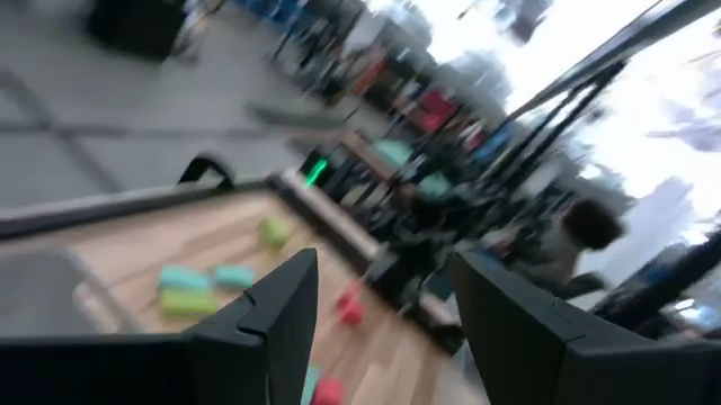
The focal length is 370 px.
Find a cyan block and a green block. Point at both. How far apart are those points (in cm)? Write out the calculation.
Cyan block: at (181, 277), depth ≈ 47.5 cm
Green block: at (184, 303), depth ≈ 44.7 cm
Difference across the image ≈ 3.1 cm
Depth difference = 47.5 - 44.7 = 2.8 cm
Total distance = √(difference across the image² + depth difference²) = √(3.1² + 2.8²) = 4.2 cm
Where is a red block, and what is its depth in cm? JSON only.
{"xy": [329, 388], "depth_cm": 46.8}
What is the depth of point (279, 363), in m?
0.070
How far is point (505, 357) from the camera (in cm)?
7.5
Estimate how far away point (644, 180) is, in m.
3.876
